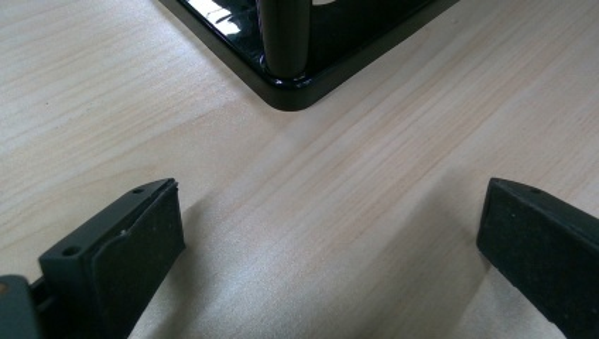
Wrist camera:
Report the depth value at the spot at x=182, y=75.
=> around 12.7 centimetres
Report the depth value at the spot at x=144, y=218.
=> around 6.9 centimetres
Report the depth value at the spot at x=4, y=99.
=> around 12.0 centimetres
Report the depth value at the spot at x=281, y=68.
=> around 10.6 centimetres
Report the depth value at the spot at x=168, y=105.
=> around 12.0 centimetres
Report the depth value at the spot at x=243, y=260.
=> around 9.4 centimetres
